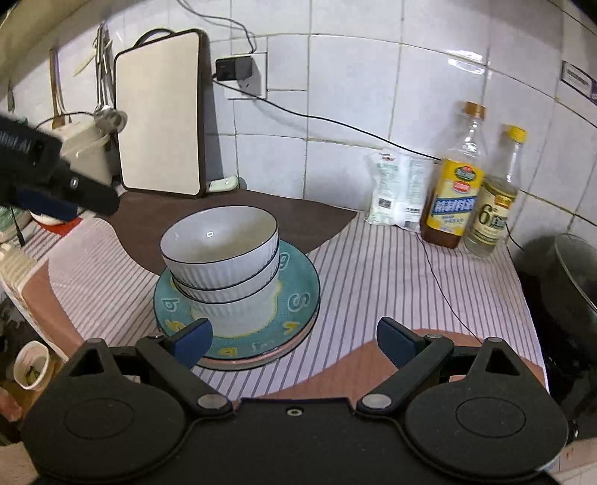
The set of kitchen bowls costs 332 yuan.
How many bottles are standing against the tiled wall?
Two bottles
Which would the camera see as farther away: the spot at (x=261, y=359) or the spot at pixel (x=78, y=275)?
The spot at pixel (x=78, y=275).
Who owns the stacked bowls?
The photo can't tell
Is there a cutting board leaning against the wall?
Yes, a cutting board is leaning against the tiled wall.
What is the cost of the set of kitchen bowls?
332 yuan
